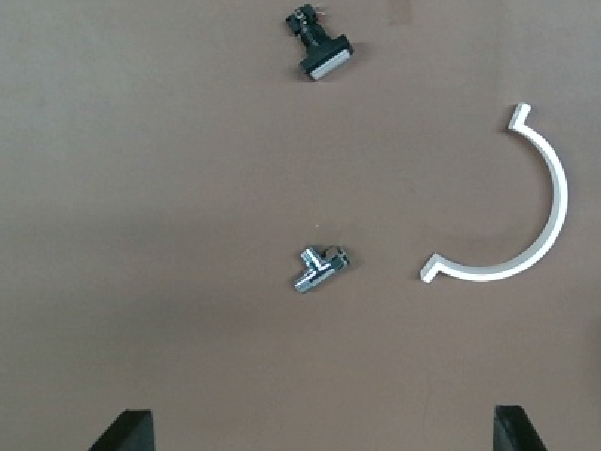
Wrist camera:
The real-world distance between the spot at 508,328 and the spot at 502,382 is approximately 2.3 in.
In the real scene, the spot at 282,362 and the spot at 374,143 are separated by 9.6 in, point to point.
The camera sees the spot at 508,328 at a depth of 22.3 in.
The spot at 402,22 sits 20.8 in from the camera.
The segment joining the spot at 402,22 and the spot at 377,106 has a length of 3.2 in.
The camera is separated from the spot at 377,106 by 21.4 in.
